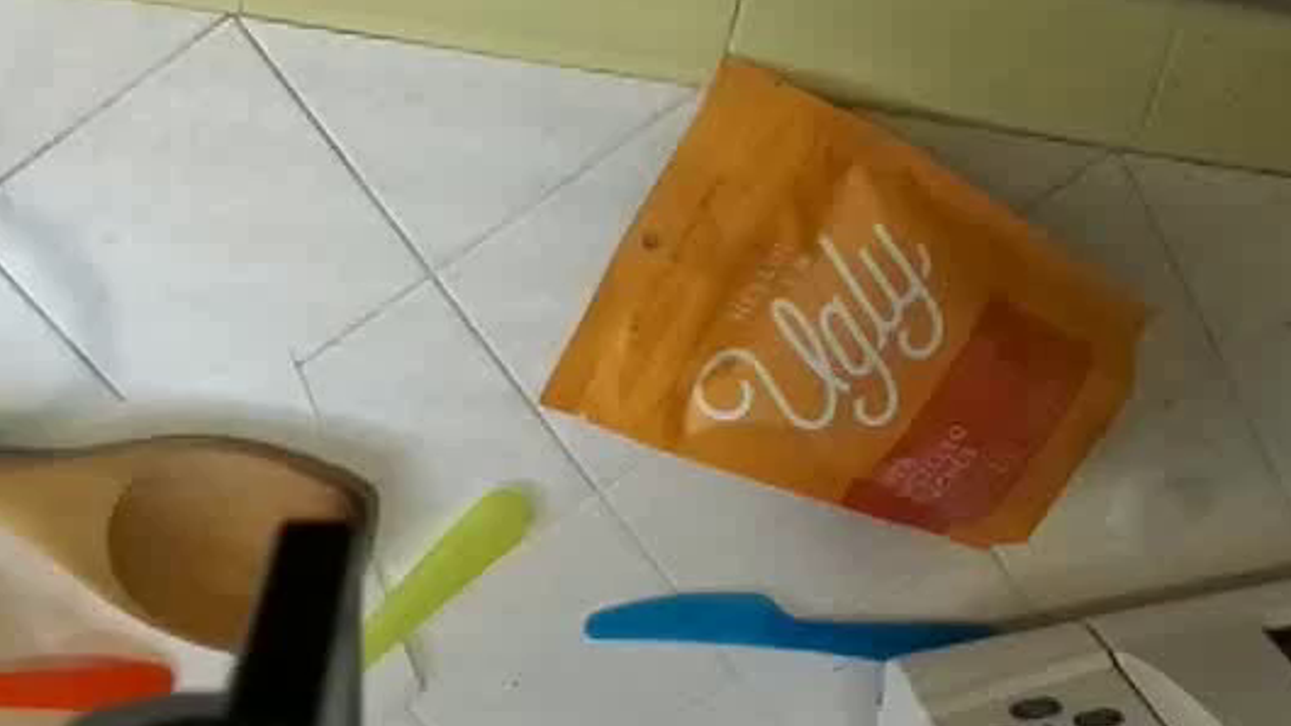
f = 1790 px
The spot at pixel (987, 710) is 60mm above the work surface.
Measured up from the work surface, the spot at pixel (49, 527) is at 28mm.
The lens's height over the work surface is 533mm.
